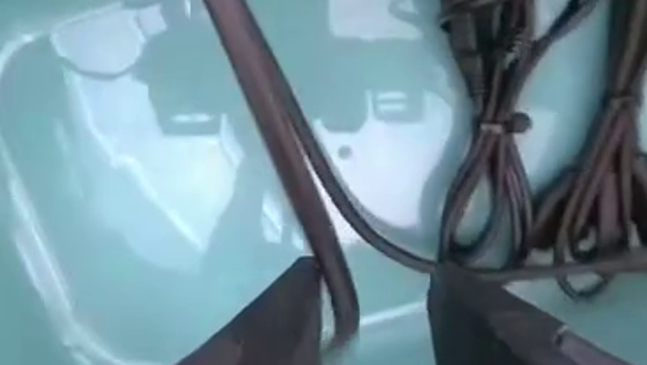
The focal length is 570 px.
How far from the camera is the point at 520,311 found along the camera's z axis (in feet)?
0.263

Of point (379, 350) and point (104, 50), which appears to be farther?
point (379, 350)

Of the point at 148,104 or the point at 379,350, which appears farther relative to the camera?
the point at 379,350

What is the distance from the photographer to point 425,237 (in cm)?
21.0

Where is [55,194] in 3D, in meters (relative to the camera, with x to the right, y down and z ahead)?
(-0.091, 0.004, 0.195)

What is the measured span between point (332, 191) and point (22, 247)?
10.9 cm

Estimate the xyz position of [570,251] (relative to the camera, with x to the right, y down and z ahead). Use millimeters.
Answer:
(88, 25, 203)

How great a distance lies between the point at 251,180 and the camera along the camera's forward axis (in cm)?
19.8

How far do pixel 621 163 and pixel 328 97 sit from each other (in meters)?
0.104

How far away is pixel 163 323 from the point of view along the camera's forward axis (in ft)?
0.697

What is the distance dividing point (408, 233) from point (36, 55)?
13.9cm

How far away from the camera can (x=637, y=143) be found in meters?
0.196

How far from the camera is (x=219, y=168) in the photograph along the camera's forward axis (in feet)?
0.644

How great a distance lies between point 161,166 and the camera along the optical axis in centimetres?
19.5

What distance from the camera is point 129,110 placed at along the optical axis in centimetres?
18.9

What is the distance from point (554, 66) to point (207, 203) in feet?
0.424

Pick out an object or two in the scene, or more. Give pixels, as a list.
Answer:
- cable (281,150)
